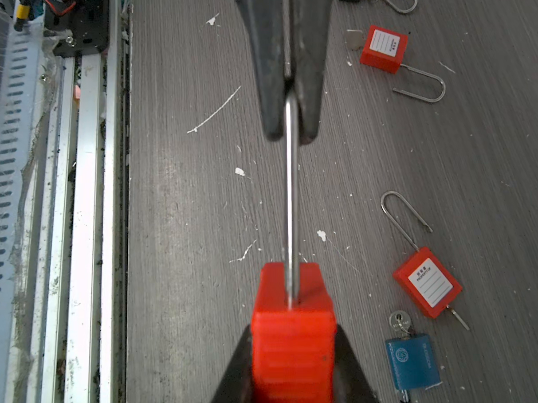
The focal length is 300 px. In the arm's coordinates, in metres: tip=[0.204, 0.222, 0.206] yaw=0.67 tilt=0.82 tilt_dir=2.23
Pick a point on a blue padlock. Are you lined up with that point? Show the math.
Blue padlock: at (410, 357)
Spot straight below the gripper: (289, 338)
Gap right in the picture ~ 0.106 m
Gap up in the picture ~ -0.040 m
Picture right, in the arm's axes = (cos(yaw), sin(yaw)) = (cos(0.67), sin(0.67)) = (0.784, 0.621)
Picture up, in the arm's axes = (-sin(yaw), cos(yaw)) = (-0.621, 0.784)
Move = gap right * picture right + gap up * picture up = 0.106 * (0.784, 0.621) + (-0.040) * (-0.621, 0.784) = (0.108, 0.034) m
Target = tip + move = (0.204, 0.222) + (0.108, 0.034) = (0.312, 0.256) m
Length of the move = sqrt(0.108**2 + 0.034**2) = 0.113 m
Lined up (within 0.02 m)? 0.113 >= 0.02, so no
